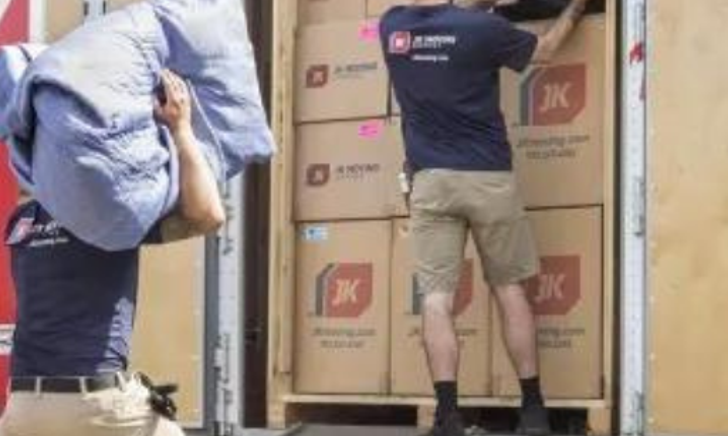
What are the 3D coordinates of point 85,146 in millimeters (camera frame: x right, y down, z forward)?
(-693, -176, 3734)

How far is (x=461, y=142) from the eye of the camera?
206 inches

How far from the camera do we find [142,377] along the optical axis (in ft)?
13.6

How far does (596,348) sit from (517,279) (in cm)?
40

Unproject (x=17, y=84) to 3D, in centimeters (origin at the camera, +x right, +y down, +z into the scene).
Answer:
(-89, -34, 386)

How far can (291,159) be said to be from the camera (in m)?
5.92

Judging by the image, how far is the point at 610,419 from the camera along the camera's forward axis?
519cm

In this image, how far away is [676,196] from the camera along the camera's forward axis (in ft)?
16.1

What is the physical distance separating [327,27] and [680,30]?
1538 millimetres

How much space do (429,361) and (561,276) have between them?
23.4 inches

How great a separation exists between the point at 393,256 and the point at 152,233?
70.8 inches

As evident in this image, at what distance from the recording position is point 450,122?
5.26 m

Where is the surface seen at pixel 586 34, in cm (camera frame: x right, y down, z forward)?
(81, -67, 549)

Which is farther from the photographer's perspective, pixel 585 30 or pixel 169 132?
pixel 585 30

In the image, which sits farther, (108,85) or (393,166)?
(393,166)

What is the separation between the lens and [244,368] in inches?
232

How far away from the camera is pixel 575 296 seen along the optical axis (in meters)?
5.35

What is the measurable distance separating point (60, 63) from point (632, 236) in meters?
2.11

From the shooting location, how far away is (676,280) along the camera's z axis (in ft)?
16.0

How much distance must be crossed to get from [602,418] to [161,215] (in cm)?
198

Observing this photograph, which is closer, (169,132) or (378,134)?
(169,132)
